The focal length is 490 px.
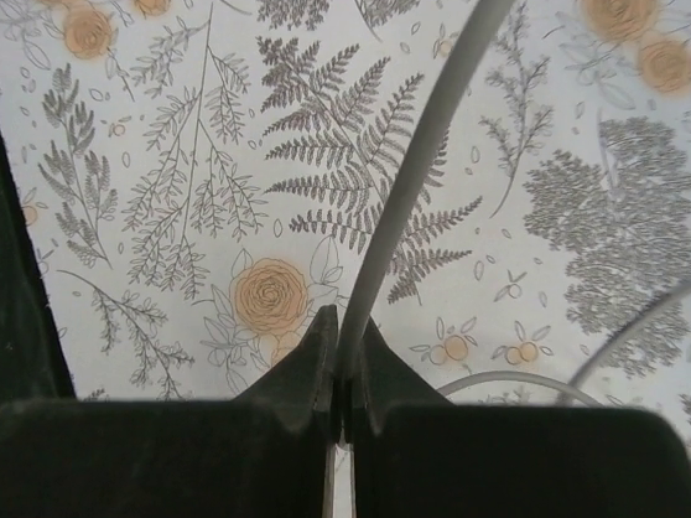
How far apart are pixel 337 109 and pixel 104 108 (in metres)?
0.126

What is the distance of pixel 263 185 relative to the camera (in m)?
0.255

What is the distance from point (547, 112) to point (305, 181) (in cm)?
13.2

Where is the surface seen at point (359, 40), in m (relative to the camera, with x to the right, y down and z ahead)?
(0.008, -0.116, 0.256)

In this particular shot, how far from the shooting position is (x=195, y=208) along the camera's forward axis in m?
0.256

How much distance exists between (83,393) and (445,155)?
22.6cm

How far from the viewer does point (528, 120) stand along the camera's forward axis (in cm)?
25.1

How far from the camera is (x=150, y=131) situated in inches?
10.19

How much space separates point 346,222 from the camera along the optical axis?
253 millimetres

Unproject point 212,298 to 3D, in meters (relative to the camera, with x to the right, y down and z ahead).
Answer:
(-0.069, 0.020, 0.254)

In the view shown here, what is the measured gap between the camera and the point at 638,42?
250 millimetres

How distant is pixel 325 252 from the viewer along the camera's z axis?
0.829 feet

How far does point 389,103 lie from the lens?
0.254 m

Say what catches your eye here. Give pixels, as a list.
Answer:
- cord [430, 138]

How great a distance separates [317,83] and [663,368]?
0.756ft
